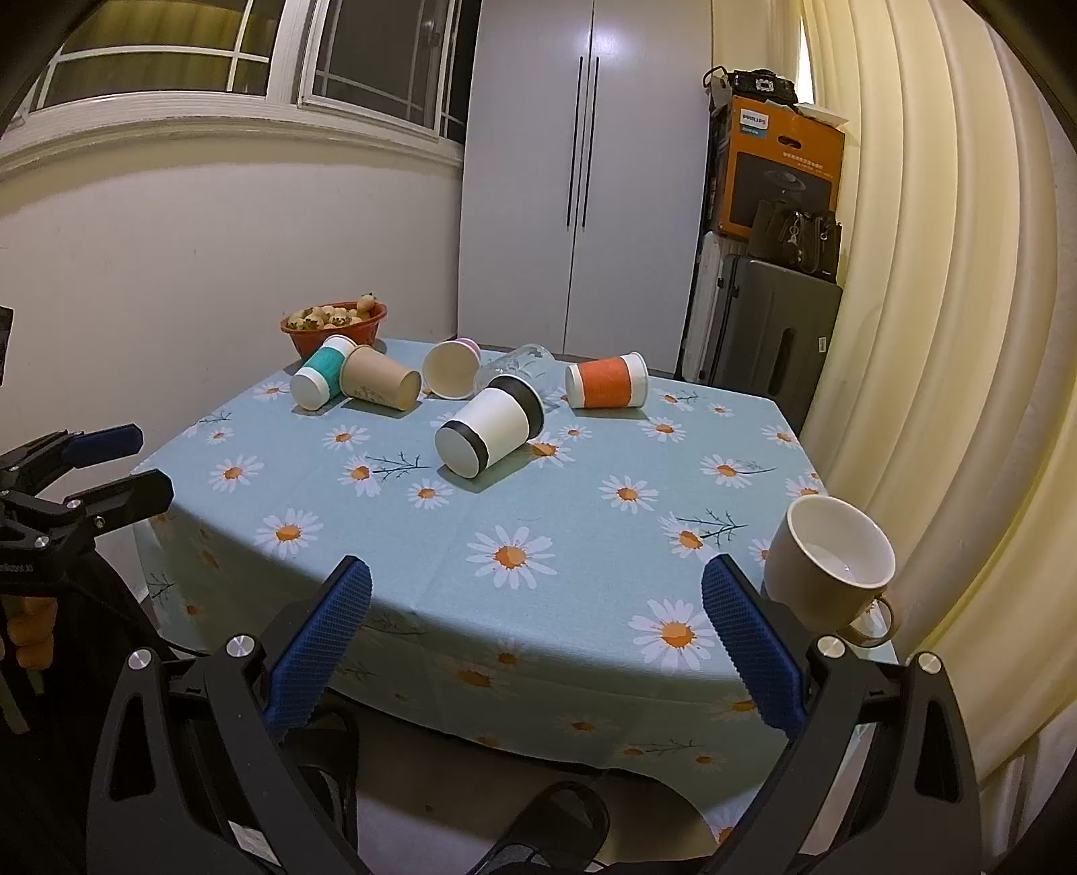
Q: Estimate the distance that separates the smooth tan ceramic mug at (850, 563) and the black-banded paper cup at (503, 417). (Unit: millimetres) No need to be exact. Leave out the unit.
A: 327
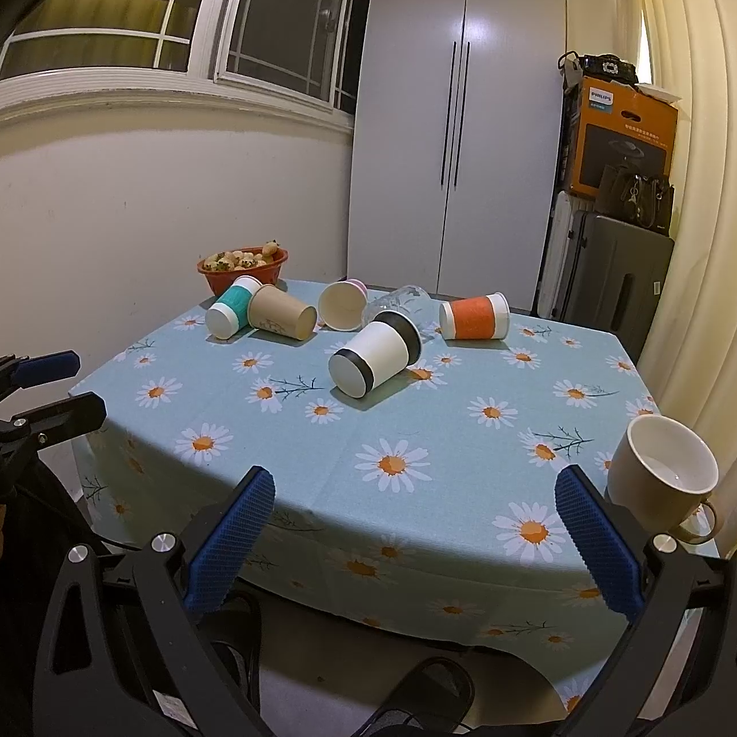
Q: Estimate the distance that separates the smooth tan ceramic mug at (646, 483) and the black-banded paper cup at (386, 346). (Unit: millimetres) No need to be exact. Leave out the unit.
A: 282
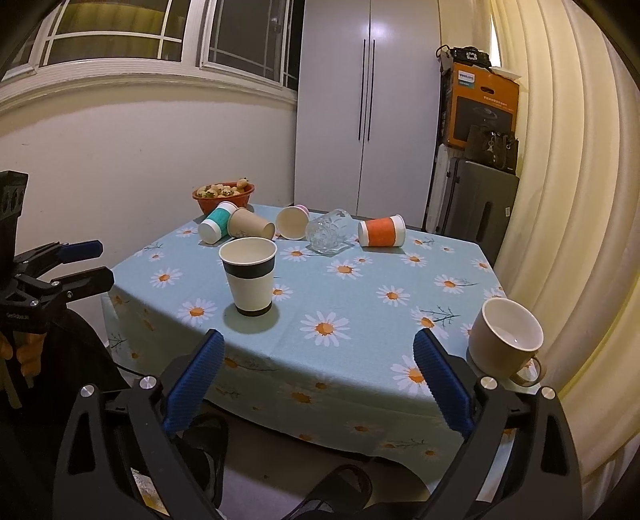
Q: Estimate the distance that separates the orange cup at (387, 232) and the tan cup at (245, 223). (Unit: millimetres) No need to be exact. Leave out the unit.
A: 296
